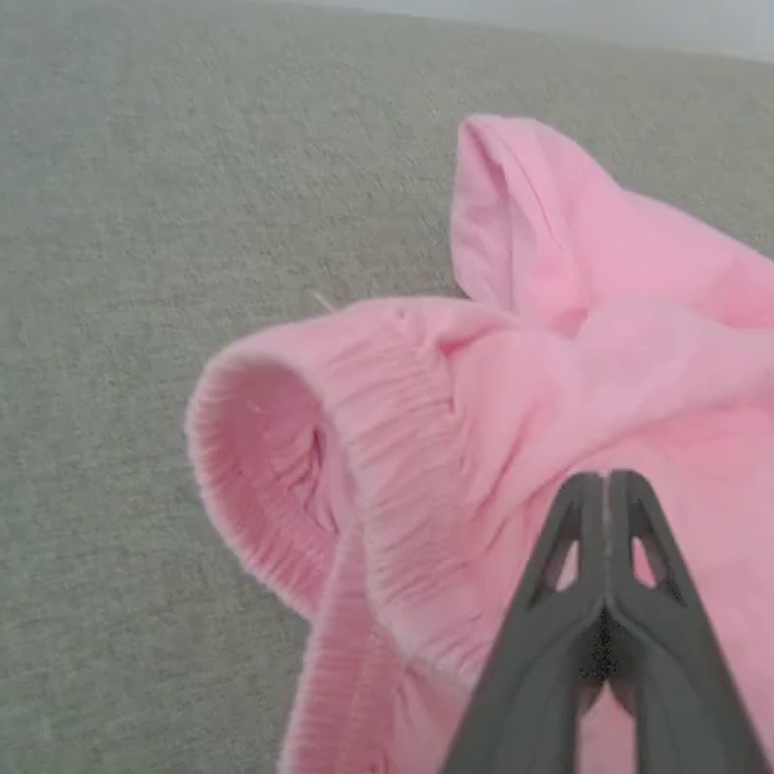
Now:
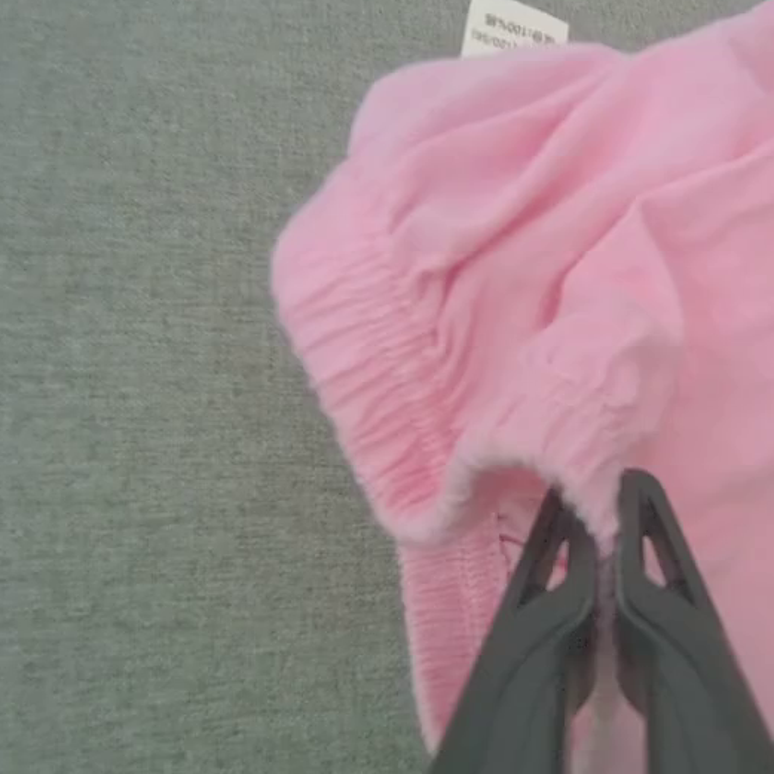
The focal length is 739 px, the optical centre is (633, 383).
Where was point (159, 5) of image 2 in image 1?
out of view
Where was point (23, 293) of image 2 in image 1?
out of view
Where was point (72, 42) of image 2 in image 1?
out of view
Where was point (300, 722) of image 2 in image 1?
out of view
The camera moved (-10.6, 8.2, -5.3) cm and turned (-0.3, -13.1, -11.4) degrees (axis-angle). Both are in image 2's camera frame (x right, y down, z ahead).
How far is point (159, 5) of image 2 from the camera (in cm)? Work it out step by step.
Match in image 1: out of view, so can't triangulate
Depth by eye ≈ 18.5 cm
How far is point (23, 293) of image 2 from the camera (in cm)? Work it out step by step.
Match in image 1: out of view, so can't triangulate
Depth by eye ≈ 13.9 cm
